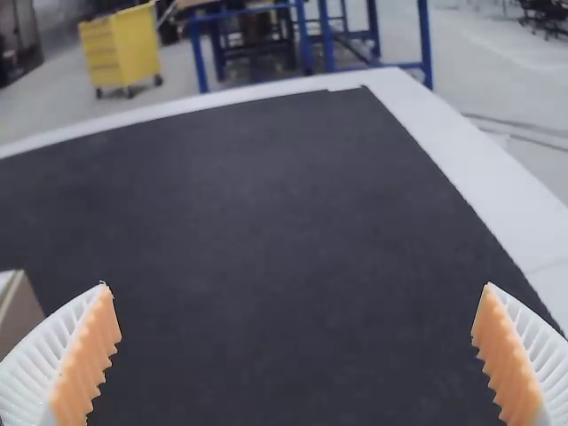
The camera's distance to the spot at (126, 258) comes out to 51 cm.
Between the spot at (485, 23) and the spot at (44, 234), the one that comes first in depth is the spot at (44, 234).
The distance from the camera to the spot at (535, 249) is 44 cm.
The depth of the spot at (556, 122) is 260 cm.
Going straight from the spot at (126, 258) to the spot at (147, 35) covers 392 cm.
